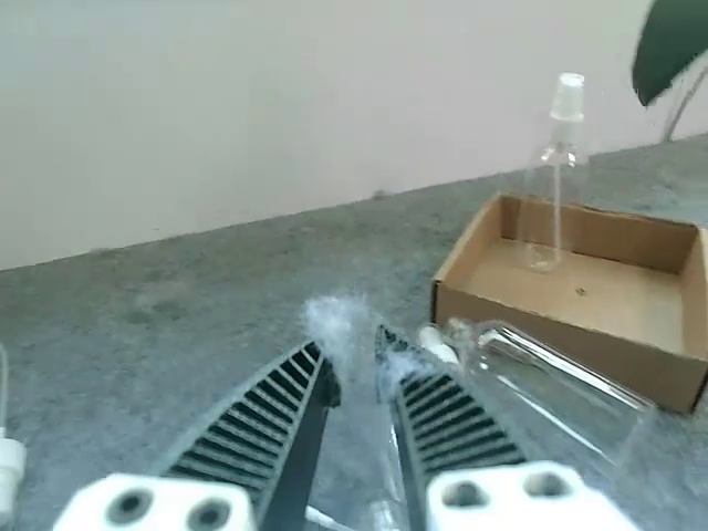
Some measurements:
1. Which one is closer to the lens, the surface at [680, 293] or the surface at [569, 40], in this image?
surface at [680, 293]
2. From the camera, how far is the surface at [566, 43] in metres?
0.50
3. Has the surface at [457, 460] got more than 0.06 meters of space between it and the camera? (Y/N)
Y
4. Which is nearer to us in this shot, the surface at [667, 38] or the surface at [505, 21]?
surface at [667, 38]
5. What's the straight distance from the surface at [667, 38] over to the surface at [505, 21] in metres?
0.33
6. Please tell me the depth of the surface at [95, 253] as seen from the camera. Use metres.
0.44
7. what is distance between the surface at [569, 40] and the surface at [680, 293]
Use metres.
0.28
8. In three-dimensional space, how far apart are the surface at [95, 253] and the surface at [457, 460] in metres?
0.43
